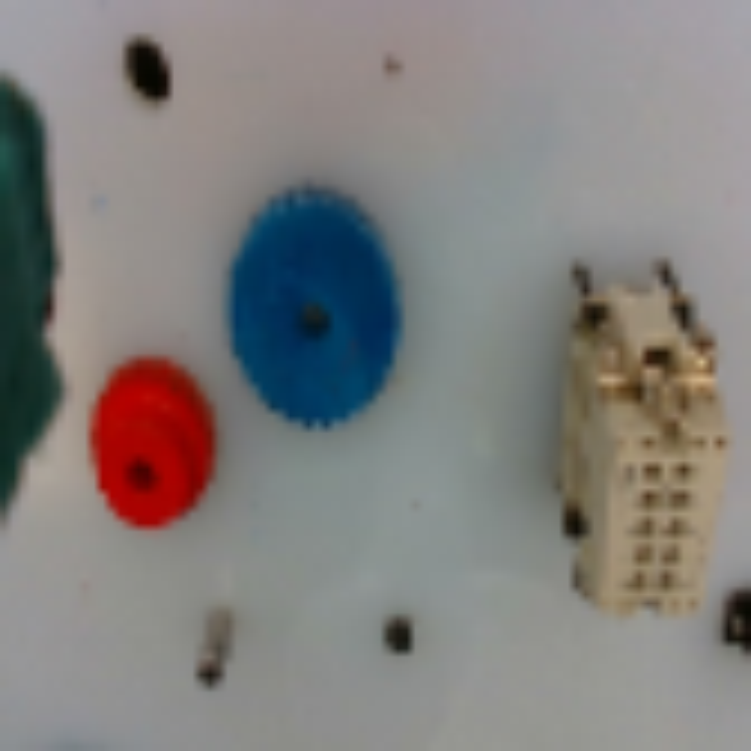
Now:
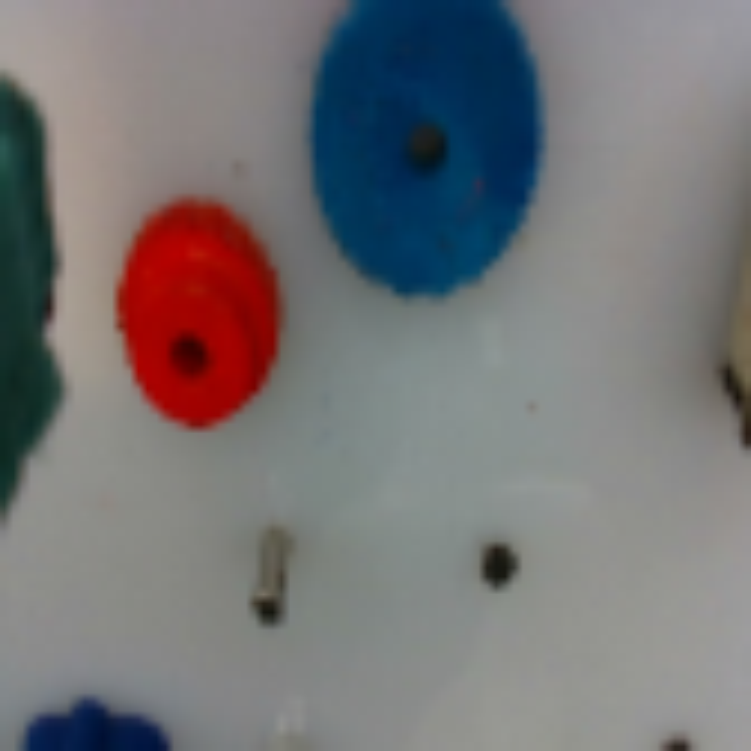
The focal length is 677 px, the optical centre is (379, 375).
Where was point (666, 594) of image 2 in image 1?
out of view
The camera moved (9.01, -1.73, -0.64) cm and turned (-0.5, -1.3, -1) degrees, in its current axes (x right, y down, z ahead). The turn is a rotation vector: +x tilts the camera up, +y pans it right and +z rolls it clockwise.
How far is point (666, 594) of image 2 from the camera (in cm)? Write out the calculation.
Match in image 1: out of view, so can't triangulate
Estimated depth ≈ 34.7 cm
